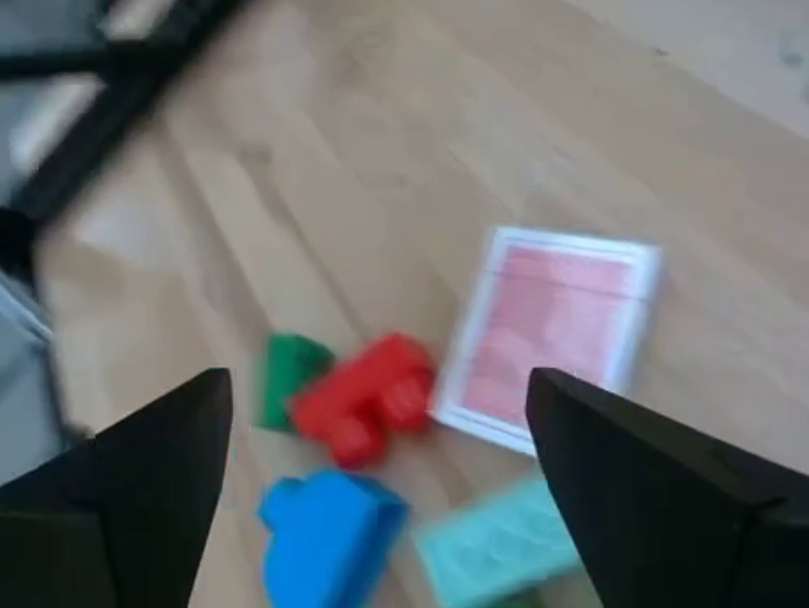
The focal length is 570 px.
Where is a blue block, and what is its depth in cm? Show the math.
Location: (331, 516)
Opposite edges: (272, 539), (394, 539)
Size in the image = 394 - 272 = 122 px
True size: about 5.3 cm
Depth = focal length * true size / size in the image = 570 * 5.3 / 122 = 24.8 cm
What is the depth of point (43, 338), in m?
0.476
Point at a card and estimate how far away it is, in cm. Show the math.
Location: (566, 283)
Opposite edges: (468, 309), (630, 363)
Size in the image = sqrt((630 - 468)^2 + (363 - 309)^2) = 171 px
True size: about 6.6 cm
Depth = focal length * true size / size in the image = 570 * 6.6 / 171 = 22.0 cm
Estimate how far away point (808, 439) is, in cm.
18.6
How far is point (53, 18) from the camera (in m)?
2.771
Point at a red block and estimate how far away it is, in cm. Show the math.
Location: (370, 398)
Opposite edges: (317, 437), (432, 364)
Size in the image = sqrt((432 - 317)^2 + (437 - 364)^2) = 136 px
True size: about 6.2 cm
Depth = focal length * true size / size in the image = 570 * 6.2 / 136 = 26.0 cm
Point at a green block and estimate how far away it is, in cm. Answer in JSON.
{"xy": [299, 359], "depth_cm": 28.0}
